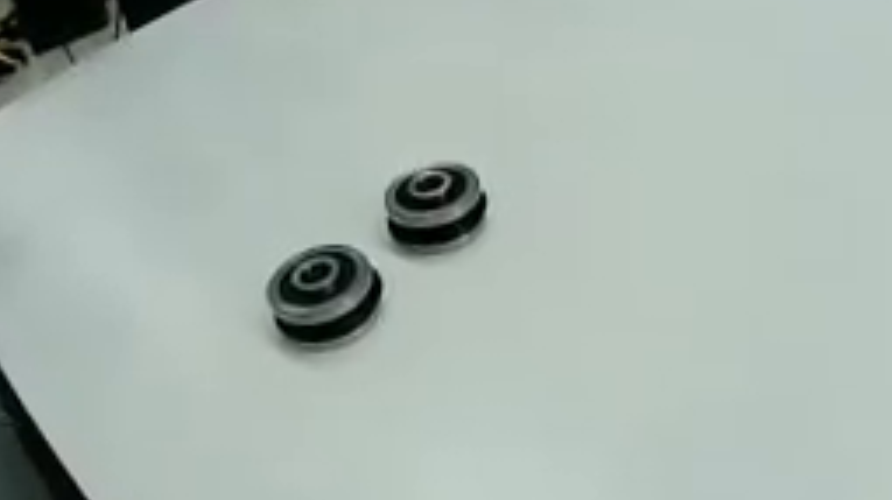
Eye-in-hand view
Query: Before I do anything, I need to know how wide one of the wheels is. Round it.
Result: Around 4 centimetres across.
